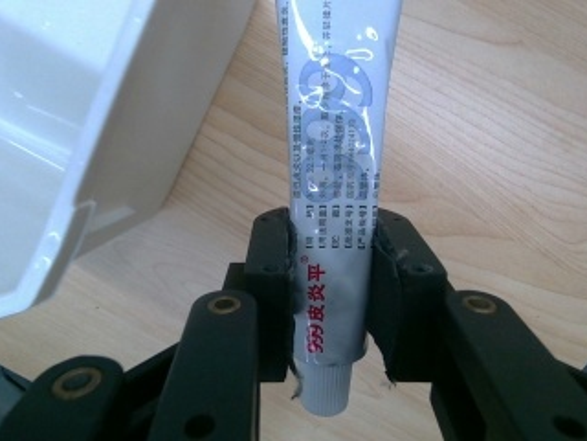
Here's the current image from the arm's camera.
Operator: At what distance from the camera does the silver tube seen at (x=334, y=166) appear?
Robot: 8.4 cm
Operator: Camera-to-point at (x=296, y=45) range?
Robot: 7.8 cm
Operator: Tell me which of the point at (x=0, y=158) and the point at (x=380, y=43) is more distant from the lens.
Robot: the point at (x=0, y=158)
Operator: Can you tell how far the point at (x=465, y=67) is from the camera?
Robot: 22.3 cm
